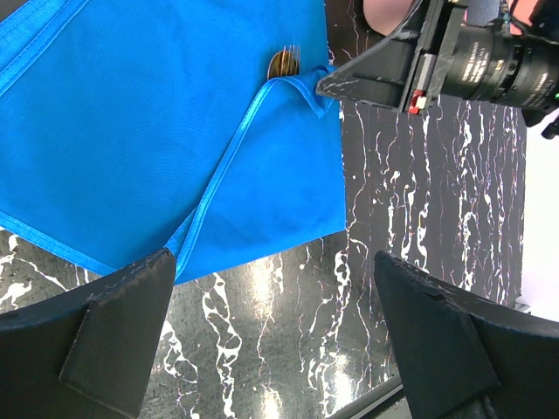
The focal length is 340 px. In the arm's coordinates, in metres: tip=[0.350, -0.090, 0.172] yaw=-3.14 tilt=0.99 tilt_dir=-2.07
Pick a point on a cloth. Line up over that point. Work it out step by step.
Cloth: at (141, 148)
Spot straight below the gripper: (162, 229)
Offset right in the picture ≈ -0.017 m
Offset up in the picture ≈ 0.064 m
Picture right, in the arm's axes = (cos(yaw), sin(yaw)) = (cos(-3.14), sin(-3.14)) = (-1.000, -0.002)
Picture up, in the arm's axes = (-sin(yaw), cos(yaw)) = (0.002, -1.000)
Move = offset right × picture right + offset up × picture up = -0.017 × (-1.000, -0.002) + 0.064 × (0.002, -1.000) = (0.017, -0.064) m
Target = tip + move = (0.350, -0.090) + (0.017, -0.064) = (0.367, -0.154) m
Length of the move = √(0.017² + (-0.064)²) = 0.066 m
Lined up to begin with (within 0.02 m)? 0.066 ≥ 0.02, so no
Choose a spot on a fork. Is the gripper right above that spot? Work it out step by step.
Fork: at (286, 60)
Spot straight below the gripper: (162, 229)
Offset right in the picture ≈ 0.111 m
Offset up in the picture ≈ 0.159 m
Picture right, in the arm's axes = (cos(yaw), sin(yaw)) = (cos(-3.14), sin(-3.14)) = (-1.000, -0.002)
Picture up, in the arm's axes = (-sin(yaw), cos(yaw)) = (0.002, -1.000)
Move = offset right × picture right + offset up × picture up = 0.111 × (-1.000, -0.002) + 0.159 × (0.002, -1.000) = (-0.111, -0.159) m
Target = tip + move = (0.350, -0.090) + (-0.111, -0.159) = (0.239, -0.249) m
Length of the move = √((-0.111)² + (-0.159)²) = 0.194 m
Lined up (within 0.02 m)? 0.194 ≥ 0.02, so no
